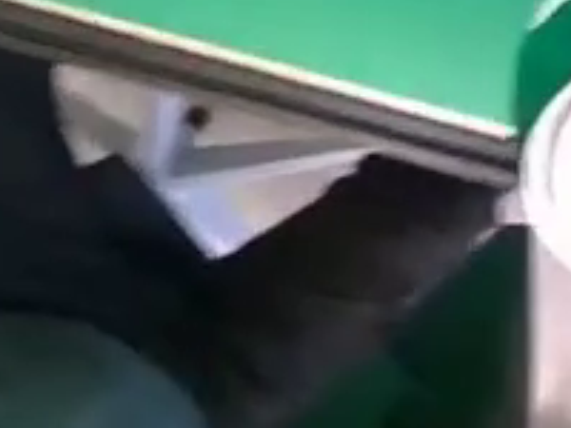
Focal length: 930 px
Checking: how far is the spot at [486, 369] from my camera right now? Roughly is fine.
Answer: about 7 cm
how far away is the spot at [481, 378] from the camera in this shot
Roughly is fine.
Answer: about 7 cm
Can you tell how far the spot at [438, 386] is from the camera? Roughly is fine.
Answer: about 7 cm
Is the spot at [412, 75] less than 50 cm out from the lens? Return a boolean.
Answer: true
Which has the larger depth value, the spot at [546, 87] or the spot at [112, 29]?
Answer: the spot at [112, 29]
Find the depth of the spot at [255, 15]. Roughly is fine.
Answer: about 31 cm
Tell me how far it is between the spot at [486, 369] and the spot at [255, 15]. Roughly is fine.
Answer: about 25 cm
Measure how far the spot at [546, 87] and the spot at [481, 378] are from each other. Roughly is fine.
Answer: about 8 cm
